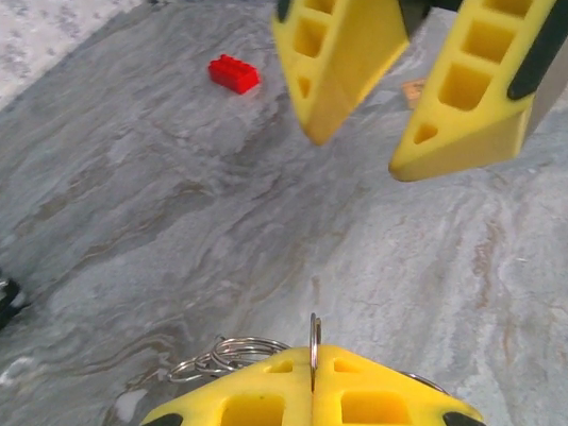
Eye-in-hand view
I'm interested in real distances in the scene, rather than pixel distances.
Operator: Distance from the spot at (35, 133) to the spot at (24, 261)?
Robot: 8.6 inches
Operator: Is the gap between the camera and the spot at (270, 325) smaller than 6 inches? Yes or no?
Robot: No
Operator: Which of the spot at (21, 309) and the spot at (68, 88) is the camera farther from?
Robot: The spot at (68, 88) is deeper.
